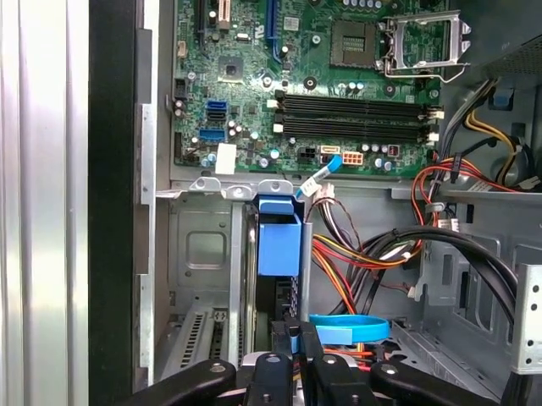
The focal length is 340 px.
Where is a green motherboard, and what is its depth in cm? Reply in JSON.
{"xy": [252, 58], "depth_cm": 29.5}
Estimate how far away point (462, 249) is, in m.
0.247
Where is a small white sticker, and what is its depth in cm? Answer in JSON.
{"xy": [290, 21], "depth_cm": 29.6}
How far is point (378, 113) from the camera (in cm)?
30.4
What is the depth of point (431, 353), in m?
0.281
